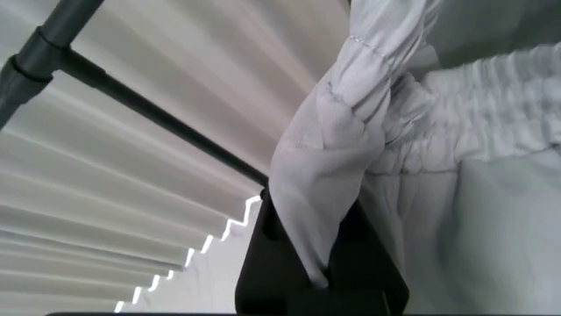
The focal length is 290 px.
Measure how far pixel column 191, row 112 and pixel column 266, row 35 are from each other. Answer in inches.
14.9
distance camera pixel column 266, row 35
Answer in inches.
36.1
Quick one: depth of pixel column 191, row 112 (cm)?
103.1
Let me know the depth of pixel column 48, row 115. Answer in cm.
89.2
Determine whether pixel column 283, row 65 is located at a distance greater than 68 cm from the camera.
Yes.
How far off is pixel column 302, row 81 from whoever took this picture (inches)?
42.8
